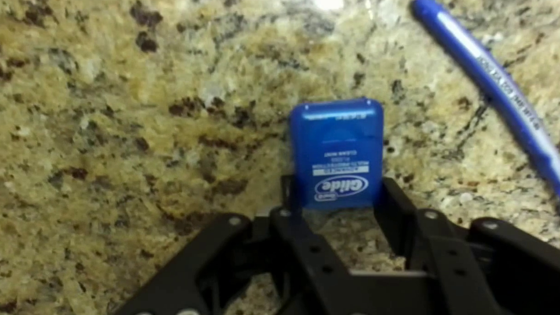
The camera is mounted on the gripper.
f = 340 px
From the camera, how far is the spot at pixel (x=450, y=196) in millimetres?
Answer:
180
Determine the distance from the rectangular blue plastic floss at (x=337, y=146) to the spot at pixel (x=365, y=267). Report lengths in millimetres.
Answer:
86
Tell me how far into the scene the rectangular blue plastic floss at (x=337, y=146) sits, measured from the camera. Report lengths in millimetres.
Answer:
148
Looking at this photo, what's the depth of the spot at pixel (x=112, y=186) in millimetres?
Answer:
173
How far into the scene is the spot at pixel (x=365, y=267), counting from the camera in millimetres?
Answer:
195
